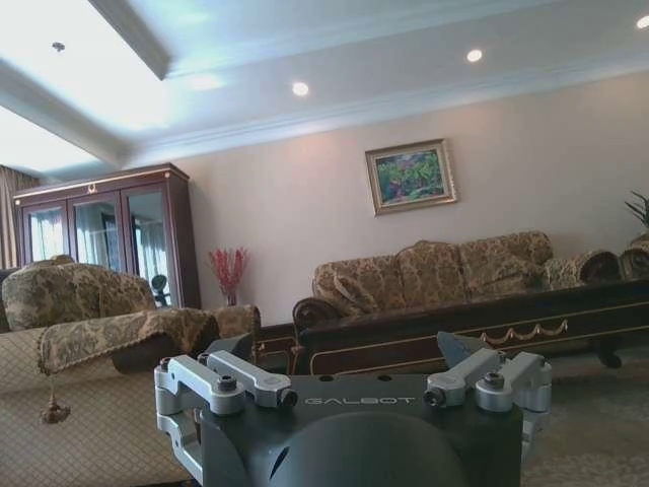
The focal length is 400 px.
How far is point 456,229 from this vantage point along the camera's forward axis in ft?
11.596

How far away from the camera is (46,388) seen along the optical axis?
137.1 centimetres

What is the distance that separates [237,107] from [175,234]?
4.054 feet

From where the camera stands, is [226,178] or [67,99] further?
[226,178]

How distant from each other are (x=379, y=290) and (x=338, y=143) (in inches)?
57.55

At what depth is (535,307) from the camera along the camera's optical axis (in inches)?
59.43

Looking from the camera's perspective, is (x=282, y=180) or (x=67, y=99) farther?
(x=282, y=180)

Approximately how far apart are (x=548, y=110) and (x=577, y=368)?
2466 millimetres

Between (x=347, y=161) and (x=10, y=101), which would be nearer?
(x=10, y=101)

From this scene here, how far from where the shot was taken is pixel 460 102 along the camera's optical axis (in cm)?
369.1

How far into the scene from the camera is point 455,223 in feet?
11.623

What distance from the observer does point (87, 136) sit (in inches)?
134.28

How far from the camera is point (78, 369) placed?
130.2cm

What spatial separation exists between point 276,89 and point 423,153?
1.414 meters

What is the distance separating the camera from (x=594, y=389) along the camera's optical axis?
183.6 centimetres

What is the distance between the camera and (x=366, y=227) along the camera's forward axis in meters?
3.606

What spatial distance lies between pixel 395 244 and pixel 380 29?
170.2cm

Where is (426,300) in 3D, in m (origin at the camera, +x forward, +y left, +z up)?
(3.057, -0.766, -0.398)

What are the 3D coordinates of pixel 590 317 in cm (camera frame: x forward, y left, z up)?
(149.5, -99.8, -25.8)

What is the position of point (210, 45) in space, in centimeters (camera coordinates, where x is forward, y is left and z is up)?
(280.3, 81.8, 143.9)

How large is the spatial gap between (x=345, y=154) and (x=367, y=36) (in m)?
1.109
